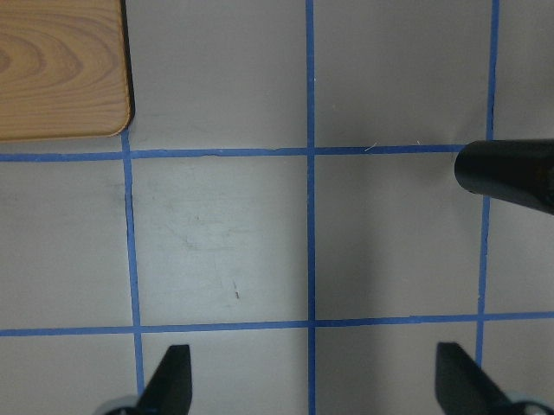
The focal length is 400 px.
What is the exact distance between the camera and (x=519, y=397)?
58.7cm

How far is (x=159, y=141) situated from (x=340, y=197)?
25.0 cm

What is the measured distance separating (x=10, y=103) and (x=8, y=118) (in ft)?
0.07

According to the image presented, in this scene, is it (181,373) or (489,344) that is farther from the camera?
(489,344)

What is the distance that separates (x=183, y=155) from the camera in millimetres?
525

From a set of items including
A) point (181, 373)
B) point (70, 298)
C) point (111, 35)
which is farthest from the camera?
point (70, 298)

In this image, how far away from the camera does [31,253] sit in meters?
0.53

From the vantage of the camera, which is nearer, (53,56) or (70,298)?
(53,56)

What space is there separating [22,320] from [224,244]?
0.29 metres

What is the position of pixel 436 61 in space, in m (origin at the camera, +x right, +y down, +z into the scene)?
(0.204, -0.190, 0.524)

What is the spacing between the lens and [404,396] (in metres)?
0.58

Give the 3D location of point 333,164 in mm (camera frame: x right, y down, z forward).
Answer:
(71, -56, 535)

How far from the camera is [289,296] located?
554 millimetres

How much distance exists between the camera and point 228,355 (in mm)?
561

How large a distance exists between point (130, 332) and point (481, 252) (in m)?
0.50

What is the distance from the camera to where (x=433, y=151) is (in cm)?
53.8

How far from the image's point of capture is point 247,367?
0.56 m

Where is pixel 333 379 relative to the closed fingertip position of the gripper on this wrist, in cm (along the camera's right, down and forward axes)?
(6.4, 18.8, 41.1)

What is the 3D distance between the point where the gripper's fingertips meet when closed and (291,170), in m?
0.39

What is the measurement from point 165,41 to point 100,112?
0.402ft

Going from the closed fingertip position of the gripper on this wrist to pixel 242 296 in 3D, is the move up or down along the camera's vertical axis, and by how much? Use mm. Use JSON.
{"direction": "down", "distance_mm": 65}

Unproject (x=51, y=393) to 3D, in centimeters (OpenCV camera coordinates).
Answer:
(-32.1, 26.2, 55.7)

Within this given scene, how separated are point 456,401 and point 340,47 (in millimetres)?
473

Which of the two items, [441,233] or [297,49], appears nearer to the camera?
[297,49]

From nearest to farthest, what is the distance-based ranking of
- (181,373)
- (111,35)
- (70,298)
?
(181,373) < (111,35) < (70,298)

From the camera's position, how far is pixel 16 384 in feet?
1.82

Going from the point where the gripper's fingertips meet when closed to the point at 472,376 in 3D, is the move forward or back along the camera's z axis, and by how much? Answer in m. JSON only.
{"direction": "back", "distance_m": 0.040}
